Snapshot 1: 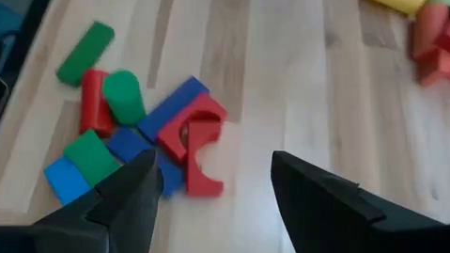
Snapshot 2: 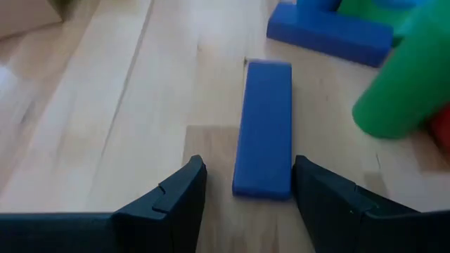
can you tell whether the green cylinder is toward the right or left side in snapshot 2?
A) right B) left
A) right
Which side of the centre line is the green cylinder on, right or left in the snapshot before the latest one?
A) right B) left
B) left
